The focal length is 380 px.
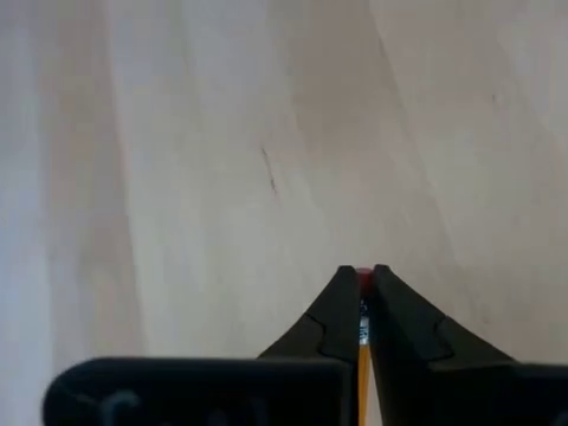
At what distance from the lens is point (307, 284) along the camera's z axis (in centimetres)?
16.2

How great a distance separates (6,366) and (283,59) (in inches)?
7.86

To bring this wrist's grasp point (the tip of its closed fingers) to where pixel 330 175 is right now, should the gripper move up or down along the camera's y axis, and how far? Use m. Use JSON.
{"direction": "up", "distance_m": 0.036}

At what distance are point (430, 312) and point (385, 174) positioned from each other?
0.319ft

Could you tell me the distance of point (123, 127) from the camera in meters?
0.208

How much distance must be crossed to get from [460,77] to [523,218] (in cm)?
6.7

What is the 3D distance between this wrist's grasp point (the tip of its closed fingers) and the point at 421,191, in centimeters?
6.6

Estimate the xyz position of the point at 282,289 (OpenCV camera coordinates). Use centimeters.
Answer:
(0.0, 3.3, 16.4)

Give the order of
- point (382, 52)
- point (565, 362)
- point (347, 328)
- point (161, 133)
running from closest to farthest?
1. point (347, 328)
2. point (565, 362)
3. point (382, 52)
4. point (161, 133)

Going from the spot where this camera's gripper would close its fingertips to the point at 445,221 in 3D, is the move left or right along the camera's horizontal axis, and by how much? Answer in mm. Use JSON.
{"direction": "right", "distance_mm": 44}

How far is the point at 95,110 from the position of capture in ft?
0.709

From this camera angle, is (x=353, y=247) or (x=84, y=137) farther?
(x=84, y=137)

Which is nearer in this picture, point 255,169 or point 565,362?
point 565,362

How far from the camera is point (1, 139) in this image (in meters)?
0.231

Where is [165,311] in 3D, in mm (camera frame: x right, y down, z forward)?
(-53, 45, 178)

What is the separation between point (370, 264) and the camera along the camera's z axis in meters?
0.155

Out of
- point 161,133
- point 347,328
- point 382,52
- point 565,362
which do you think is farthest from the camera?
point 161,133

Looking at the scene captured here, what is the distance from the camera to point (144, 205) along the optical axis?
0.636 feet

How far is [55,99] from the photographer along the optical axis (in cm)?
22.6

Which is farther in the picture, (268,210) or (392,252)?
(268,210)

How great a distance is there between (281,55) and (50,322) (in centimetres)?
17.1

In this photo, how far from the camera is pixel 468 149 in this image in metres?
0.153

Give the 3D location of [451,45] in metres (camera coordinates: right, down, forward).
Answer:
(0.075, -0.075, 0.165)

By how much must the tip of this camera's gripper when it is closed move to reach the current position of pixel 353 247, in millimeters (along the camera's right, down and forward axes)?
(7, -5, 51)

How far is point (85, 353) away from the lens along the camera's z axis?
18.6cm

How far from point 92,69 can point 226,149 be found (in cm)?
9.9

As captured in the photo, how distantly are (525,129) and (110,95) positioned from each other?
20.5 cm
